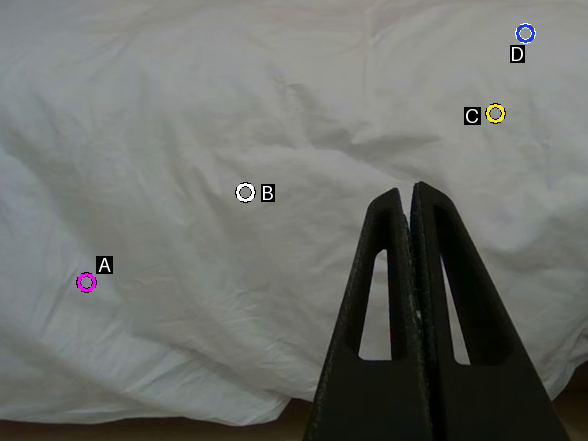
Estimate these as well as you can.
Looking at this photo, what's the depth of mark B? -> Close to 539 mm.
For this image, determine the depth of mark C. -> 495 mm, roughly.
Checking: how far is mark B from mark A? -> Somewhere around 220 mm.
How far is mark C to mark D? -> Estimated: 116 mm.
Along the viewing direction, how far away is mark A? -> I'd estimate 614 mm.
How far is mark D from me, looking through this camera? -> I'd estimate 535 mm.
